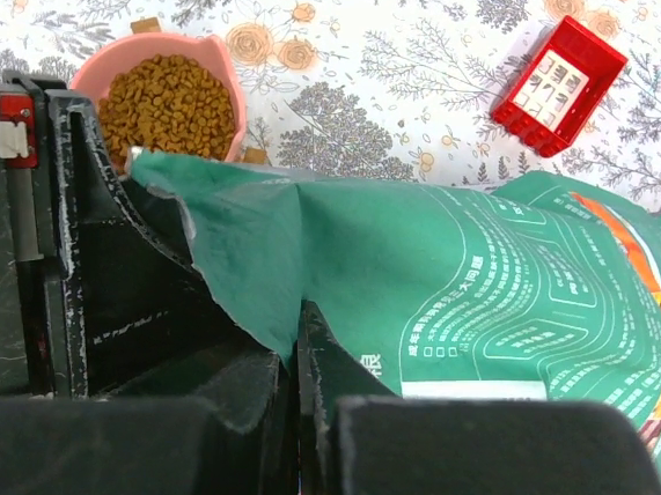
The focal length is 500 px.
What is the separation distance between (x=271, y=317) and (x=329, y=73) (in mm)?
351

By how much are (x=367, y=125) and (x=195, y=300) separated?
0.280 m

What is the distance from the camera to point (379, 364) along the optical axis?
17.5 centimetres

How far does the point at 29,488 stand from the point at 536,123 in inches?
17.32

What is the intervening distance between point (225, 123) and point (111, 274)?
0.766ft

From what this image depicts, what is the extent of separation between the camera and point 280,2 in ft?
1.408

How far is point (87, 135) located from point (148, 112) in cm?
23.5

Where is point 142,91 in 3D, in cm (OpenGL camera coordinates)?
(-13.8, 11.4, -35.8)

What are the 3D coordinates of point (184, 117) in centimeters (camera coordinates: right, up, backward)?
(-10.7, 9.5, -35.9)

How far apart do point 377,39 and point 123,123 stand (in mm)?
226

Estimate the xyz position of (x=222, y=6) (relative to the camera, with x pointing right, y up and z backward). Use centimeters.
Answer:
(-9.2, 20.6, -42.1)

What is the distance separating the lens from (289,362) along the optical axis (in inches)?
4.02

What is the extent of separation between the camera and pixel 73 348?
5.85 inches

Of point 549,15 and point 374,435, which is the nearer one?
point 374,435

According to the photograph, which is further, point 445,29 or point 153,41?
point 445,29

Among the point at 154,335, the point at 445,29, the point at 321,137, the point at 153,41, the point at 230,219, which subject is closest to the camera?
the point at 230,219

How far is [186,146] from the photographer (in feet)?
1.176

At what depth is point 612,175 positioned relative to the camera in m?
0.450

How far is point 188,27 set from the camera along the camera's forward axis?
0.414 metres

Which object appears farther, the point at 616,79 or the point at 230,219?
the point at 616,79

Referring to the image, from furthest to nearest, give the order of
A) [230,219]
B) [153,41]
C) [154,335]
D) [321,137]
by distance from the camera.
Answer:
[321,137] → [153,41] → [154,335] → [230,219]

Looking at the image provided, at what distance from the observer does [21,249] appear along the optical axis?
13.3 cm

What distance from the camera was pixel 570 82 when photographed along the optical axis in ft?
1.490
